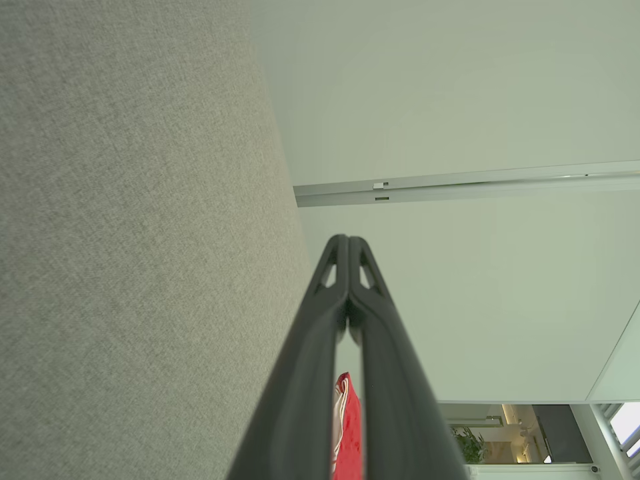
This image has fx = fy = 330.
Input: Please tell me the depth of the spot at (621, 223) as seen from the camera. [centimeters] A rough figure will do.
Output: 73
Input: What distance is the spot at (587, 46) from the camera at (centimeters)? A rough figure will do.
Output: 55
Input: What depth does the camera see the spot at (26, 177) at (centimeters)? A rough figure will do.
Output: 12
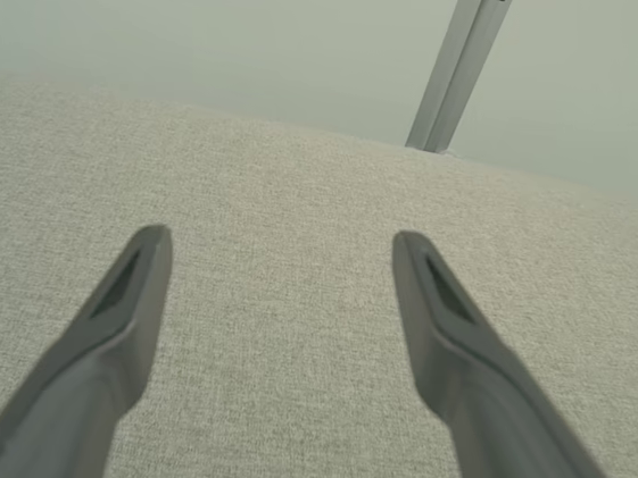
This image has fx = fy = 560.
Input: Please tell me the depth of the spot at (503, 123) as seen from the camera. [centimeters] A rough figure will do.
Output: 81
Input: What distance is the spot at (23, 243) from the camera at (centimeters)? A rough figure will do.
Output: 26
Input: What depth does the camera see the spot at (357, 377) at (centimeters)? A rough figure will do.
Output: 25
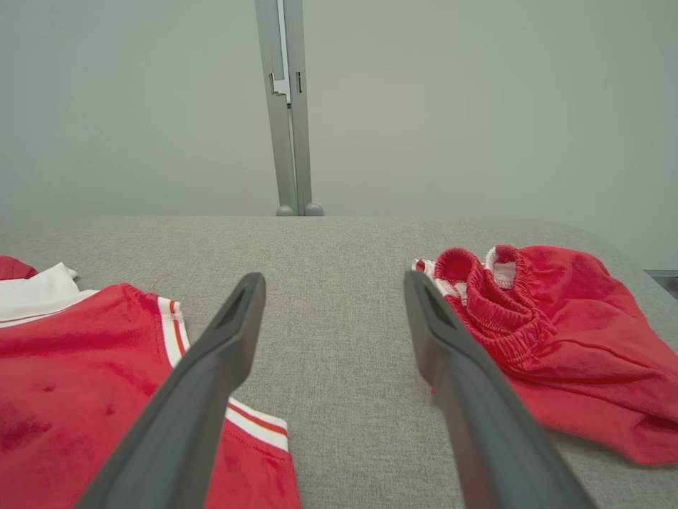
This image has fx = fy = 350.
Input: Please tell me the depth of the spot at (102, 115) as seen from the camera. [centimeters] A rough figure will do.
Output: 60
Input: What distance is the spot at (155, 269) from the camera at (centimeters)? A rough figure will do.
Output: 32
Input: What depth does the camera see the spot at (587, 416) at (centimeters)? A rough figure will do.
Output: 19
